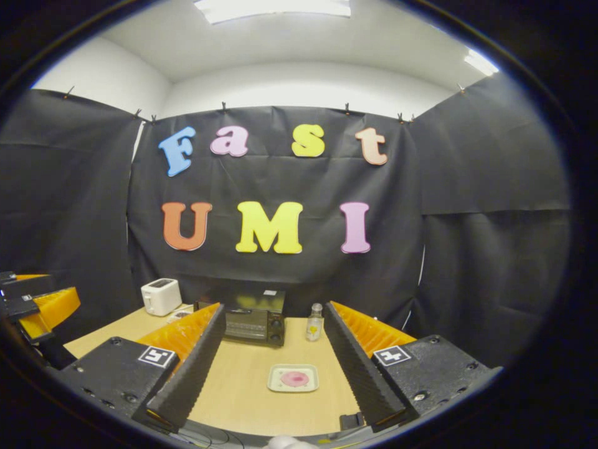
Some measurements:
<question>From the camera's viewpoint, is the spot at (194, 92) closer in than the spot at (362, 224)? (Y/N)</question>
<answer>N</answer>
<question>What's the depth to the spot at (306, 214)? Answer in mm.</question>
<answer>The distance from the camera to the spot at (306, 214) comes out to 1068 mm.</answer>
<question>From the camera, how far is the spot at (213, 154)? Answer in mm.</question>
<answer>The camera sees the spot at (213, 154) at a depth of 1054 mm.</answer>
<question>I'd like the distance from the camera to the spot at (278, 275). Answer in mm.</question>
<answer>The distance from the camera to the spot at (278, 275) comes out to 1018 mm.</answer>
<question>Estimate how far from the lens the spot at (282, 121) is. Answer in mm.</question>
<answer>The distance between the lens and the spot at (282, 121) is 1116 mm.</answer>
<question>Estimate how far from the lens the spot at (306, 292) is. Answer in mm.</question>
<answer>Seen from the camera, the spot at (306, 292) lies at a depth of 1013 mm.</answer>
